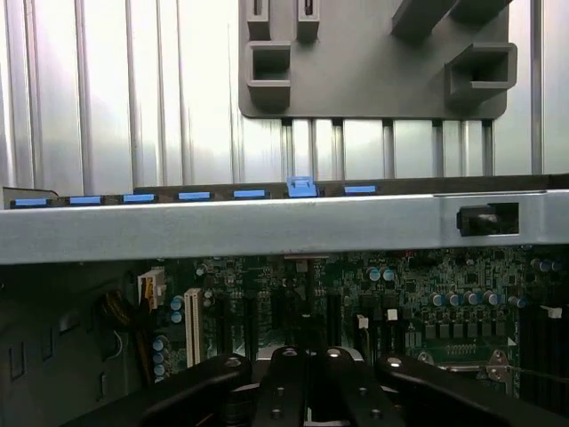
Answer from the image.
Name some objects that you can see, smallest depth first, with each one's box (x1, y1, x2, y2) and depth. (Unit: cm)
- green circuit board: [152, 247, 563, 378]; 25.7 cm
- gray plastic tray: [239, 0, 517, 119]; 26.9 cm

